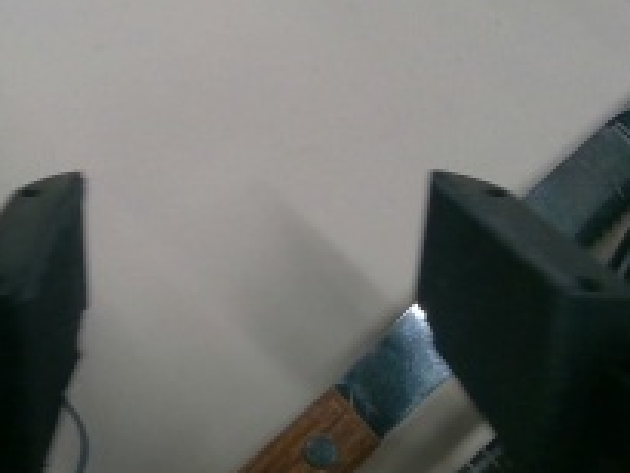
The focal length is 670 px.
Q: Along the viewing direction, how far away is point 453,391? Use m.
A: 0.143 m
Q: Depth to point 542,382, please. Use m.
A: 0.081 m
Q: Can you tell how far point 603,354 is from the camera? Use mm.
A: 79 mm
